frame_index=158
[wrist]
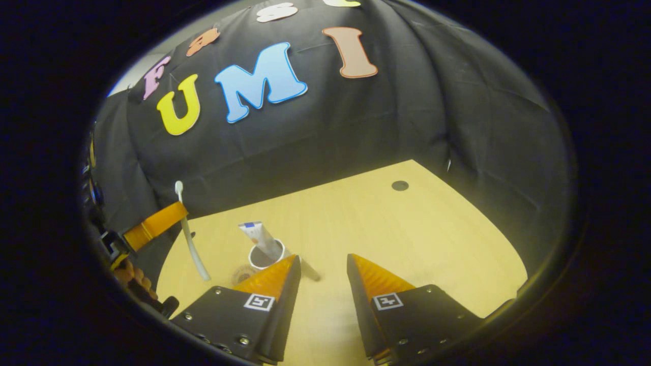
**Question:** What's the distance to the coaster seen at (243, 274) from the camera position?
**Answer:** 32.2 centimetres

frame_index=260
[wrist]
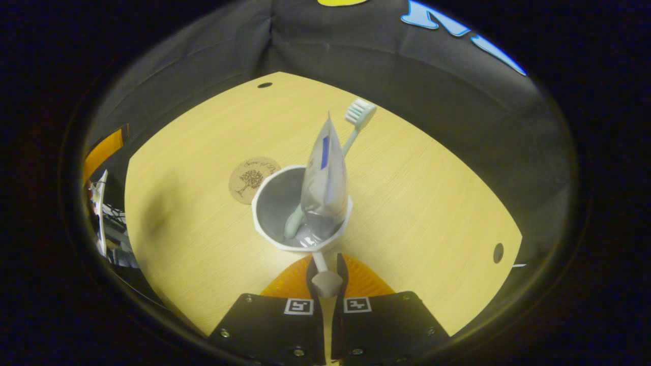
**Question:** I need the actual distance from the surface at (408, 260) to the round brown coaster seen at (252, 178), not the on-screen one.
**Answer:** 28.4 centimetres

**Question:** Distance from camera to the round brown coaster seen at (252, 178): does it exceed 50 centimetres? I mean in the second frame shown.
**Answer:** Nope

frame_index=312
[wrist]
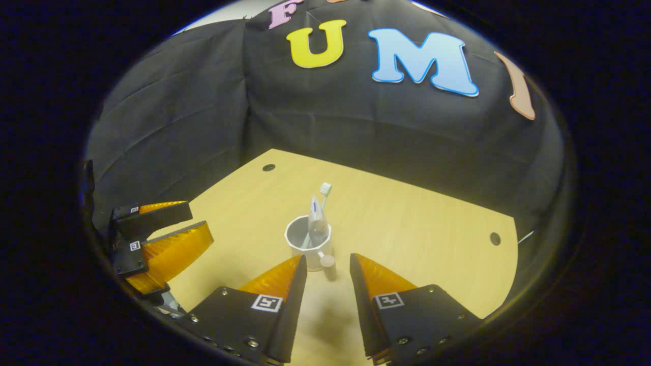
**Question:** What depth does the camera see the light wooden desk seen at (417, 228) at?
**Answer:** 36.5 centimetres

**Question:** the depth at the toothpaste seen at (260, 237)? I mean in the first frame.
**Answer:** 25.4 centimetres

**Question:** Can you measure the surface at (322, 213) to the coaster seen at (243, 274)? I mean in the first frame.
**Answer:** 30.4 centimetres

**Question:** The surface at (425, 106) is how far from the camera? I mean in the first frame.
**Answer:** 50.9 centimetres

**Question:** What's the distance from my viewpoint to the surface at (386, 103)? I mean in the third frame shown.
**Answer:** 45.8 centimetres

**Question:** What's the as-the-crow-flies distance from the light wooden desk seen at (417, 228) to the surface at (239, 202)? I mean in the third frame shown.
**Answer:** 54.4 centimetres

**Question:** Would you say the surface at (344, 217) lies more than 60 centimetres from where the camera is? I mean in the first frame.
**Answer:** Nope

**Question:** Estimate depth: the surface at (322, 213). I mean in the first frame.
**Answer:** 47.4 centimetres

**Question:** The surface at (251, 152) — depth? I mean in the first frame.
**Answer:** 59.7 centimetres

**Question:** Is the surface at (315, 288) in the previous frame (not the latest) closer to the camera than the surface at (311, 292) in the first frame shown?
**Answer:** Yep

